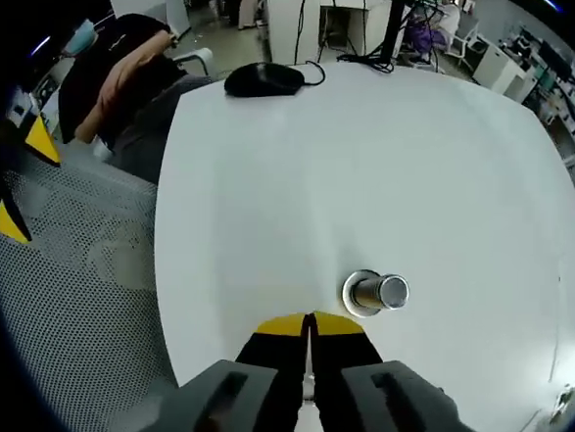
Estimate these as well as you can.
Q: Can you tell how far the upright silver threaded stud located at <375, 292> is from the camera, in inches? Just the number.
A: 3.9
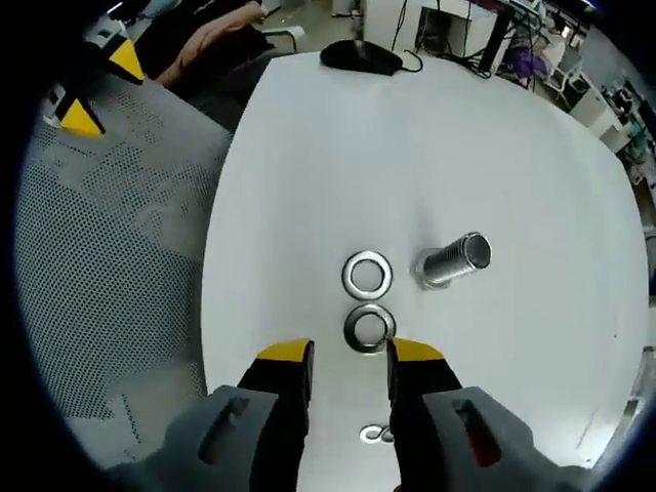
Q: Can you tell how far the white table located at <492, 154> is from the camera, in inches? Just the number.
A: 7.2
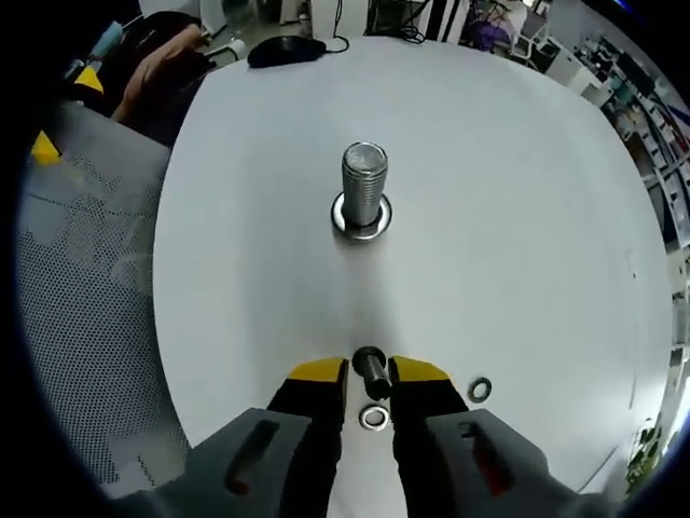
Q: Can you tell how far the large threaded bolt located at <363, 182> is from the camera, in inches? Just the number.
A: 3.7
